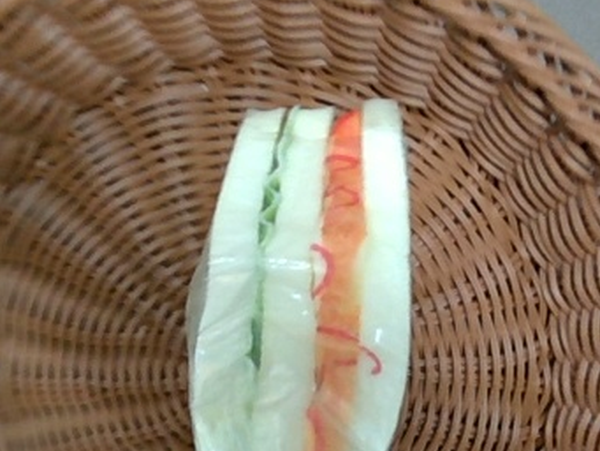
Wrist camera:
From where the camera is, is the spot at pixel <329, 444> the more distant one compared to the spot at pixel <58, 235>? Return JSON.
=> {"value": false}
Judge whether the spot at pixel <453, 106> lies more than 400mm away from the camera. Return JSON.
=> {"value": false}
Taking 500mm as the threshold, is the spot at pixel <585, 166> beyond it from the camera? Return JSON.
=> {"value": false}
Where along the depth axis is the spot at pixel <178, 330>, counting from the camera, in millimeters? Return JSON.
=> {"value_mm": 252}
